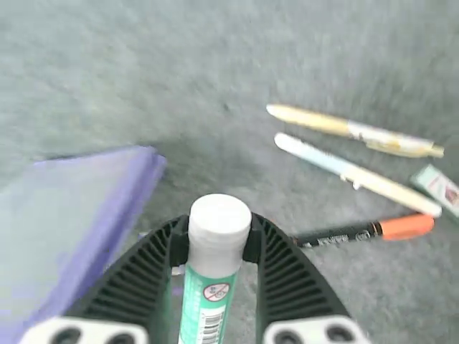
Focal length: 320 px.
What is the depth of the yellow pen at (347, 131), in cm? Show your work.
Real size ≈ 14.7 cm
Edge pixels: (267, 111), (443, 155)
Apparent size = √((443 - 267)² + (155 - 111)²) = 181 px
Depth = focal length × real size / apparent size = 320 × 14.7 / 181 = 26.0 cm
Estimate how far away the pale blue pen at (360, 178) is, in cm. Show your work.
Real size ≈ 14.3 cm
Edge pixels: (275, 141), (440, 213)
Apparent size = √((440 - 275)² + (213 - 141)²) = 180 px
Depth = focal length × real size / apparent size = 320 × 14.3 / 180 = 25.4 cm
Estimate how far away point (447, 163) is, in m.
0.26
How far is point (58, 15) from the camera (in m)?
0.31
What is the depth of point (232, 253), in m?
0.12
